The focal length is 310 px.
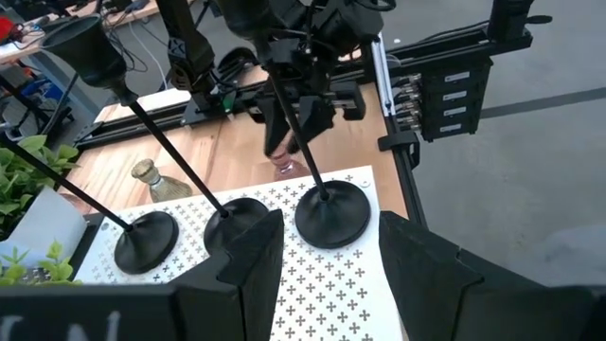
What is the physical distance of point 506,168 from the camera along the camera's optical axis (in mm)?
1386

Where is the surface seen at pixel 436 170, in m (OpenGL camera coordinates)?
(0.632, 0.017, -1.483)

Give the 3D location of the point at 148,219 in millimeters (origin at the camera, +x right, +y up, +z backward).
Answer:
(-168, -49, -326)

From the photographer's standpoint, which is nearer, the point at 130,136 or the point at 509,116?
the point at 130,136

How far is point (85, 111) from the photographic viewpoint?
2.665 m

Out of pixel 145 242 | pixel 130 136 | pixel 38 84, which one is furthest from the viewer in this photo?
pixel 38 84

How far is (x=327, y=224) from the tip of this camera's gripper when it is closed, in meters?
0.156

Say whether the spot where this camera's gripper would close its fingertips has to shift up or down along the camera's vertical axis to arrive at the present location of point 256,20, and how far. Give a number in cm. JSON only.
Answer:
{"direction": "up", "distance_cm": 10.5}

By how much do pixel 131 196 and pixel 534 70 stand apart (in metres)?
2.081

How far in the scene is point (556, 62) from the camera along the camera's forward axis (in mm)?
1708

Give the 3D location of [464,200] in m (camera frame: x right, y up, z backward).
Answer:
(0.700, -0.118, -1.345)

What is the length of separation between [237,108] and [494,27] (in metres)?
0.525

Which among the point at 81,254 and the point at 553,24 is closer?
the point at 81,254

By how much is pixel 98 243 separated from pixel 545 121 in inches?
72.53

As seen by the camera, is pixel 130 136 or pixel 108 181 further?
pixel 130 136

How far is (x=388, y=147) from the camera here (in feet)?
1.614

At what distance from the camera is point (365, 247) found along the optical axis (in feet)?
0.831

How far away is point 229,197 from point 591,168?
62.69 inches

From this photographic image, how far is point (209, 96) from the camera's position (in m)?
0.663

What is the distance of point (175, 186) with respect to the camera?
1.794ft

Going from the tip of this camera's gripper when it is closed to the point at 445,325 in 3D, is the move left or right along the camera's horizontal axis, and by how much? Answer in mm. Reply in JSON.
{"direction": "right", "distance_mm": 20}

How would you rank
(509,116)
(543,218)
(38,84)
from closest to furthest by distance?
1. (543,218)
2. (509,116)
3. (38,84)

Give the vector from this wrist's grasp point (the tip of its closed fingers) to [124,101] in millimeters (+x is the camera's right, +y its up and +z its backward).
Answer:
(-117, 61, -69)

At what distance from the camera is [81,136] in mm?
771

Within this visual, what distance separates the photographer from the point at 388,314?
217 millimetres

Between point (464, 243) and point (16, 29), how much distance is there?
3.013m

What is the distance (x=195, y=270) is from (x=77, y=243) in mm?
375
